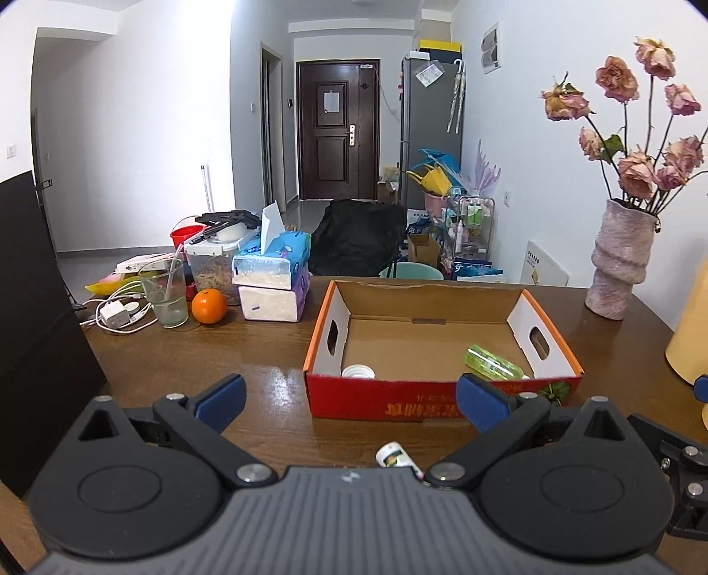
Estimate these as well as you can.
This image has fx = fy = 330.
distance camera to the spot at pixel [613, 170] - 79 cm
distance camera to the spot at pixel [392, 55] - 364 cm
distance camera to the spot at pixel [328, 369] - 40 cm
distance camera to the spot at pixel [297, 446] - 33 cm
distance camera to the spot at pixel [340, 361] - 45 cm
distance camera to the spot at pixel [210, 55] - 203 cm
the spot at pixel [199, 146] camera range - 242 cm
